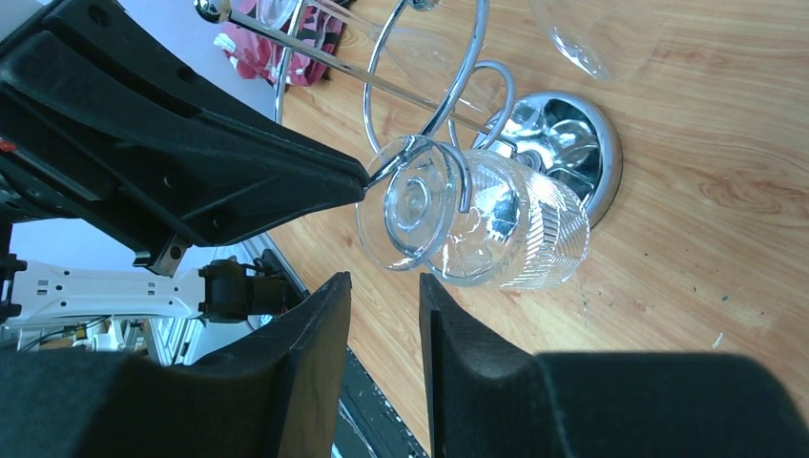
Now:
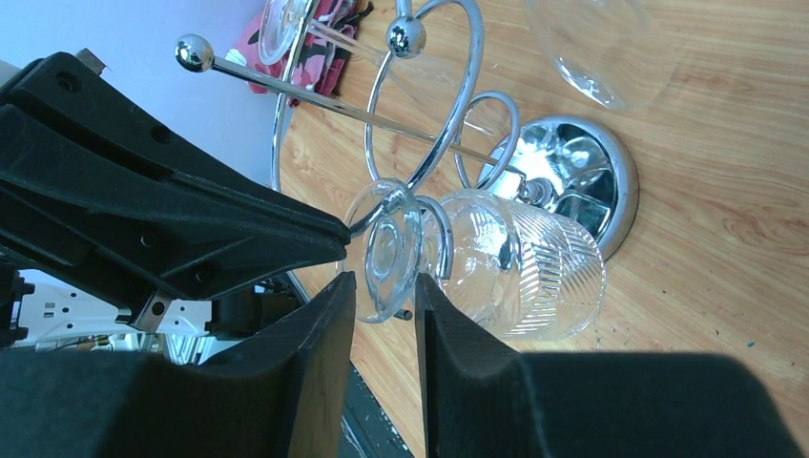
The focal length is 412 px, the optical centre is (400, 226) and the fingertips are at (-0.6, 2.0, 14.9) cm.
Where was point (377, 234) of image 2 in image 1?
[398, 185]
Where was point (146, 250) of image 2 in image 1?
[168, 191]
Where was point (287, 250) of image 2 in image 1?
[308, 192]
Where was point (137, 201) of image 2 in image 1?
[169, 135]
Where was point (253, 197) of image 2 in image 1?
[278, 138]
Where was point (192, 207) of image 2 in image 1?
[221, 144]
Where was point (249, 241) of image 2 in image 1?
[271, 182]
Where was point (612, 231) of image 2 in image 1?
[598, 200]
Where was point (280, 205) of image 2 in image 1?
[304, 146]
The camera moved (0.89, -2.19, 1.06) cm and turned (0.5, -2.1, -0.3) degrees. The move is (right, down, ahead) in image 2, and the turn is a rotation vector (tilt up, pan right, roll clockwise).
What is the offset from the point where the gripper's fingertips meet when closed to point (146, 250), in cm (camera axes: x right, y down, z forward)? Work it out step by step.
Match in image 1: (168, 191)
Lens distortion: small
Without the rotation = (168, 191) rotated by (-0.5, 2.1, 0.3) degrees = (188, 194)
Shift in y = 194 − 250 = -56 px
Pixels from centre = 194 − 226 = -32 px
Depth = (focal length × move down − pixels from centre × move ahead) ÷ shift = (412 × (-2.19) − (-32) × 1.06) ÷ (-56) = (-902.28 − (-33.92)) ÷ (-56) = -868.36 ÷ (-56) = 15.5 cm
Right of the camera = (x − centre x) × depth ÷ focal length = (146 − 400) × 15.5 ÷ 412 = -9.6 cm
Down from the camera = (y − centre y) × depth ÷ focal length = (250 − 226) × 15.5 ÷ 412 = 0.9 cm
From the fingertips = (right, down, depth) − fingertips = (-9.6, 0.9, 15.5) − (-0.6, 2.0, 14.9) = (-9.0, -1.1, 0.6) cm
Between the fingers? no
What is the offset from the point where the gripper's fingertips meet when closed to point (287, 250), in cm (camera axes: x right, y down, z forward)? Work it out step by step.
Match in image 1: (308, 192)
Lens distortion: small
Without the rotation = (308, 192) rotated by (-0.5, 2.1, 0.3) degrees = (324, 195)
Shift in y = 195 − 250 = -55 px
Pixels from centre = 195 − 226 = -31 px
Depth = (focal length × move down − pixels from centre × move ahead) ÷ shift = (412 × (-2.19) − (-31) × 1.06) ÷ (-55) = (-902.28 − (-32.86)) ÷ (-55) = -869.42 ÷ (-55) = 15.8 cm
Right of the camera = (x − centre x) × depth ÷ focal length = (287 − 400) × 15.8 ÷ 412 = -4.3 cm
Down from the camera = (y − centre y) × depth ÷ focal length = (250 − 226) × 15.8 ÷ 412 = 0.9 cm
From the fingertips = (right, down, depth) − fingertips = (-4.3, 0.9, 15.8) − (-0.6, 2.0, 14.9) = (-3.7, -1.1, 0.9) cm
Between the fingers? maybe
